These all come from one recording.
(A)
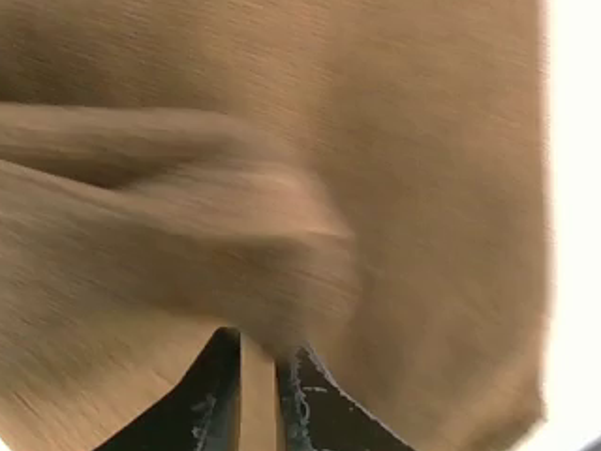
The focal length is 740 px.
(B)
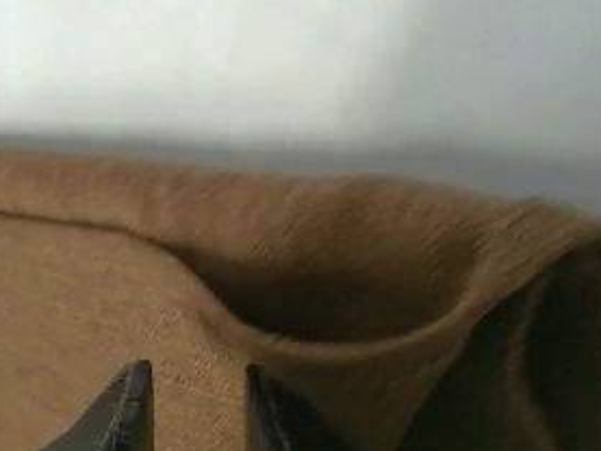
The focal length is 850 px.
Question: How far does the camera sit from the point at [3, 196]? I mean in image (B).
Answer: The depth is 21.1 cm.

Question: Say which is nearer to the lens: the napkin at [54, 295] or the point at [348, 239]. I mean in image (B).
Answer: Going with the point at [348, 239].

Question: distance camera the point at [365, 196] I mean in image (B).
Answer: Its depth is about 12.1 cm.

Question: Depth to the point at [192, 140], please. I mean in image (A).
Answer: About 13.5 cm.

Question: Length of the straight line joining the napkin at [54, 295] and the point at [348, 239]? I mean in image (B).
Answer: That's roughly 10.5 cm.

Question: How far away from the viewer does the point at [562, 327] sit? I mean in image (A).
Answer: Its depth is about 32.6 cm.

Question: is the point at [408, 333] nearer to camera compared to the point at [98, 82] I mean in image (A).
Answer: no

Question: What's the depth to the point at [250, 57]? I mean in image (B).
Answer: The camera is 14.4 cm from the point at [250, 57].

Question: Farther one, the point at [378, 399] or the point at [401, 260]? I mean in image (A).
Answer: The point at [378, 399] is deeper.

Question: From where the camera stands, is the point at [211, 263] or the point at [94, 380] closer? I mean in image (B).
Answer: The point at [211, 263] is in front.

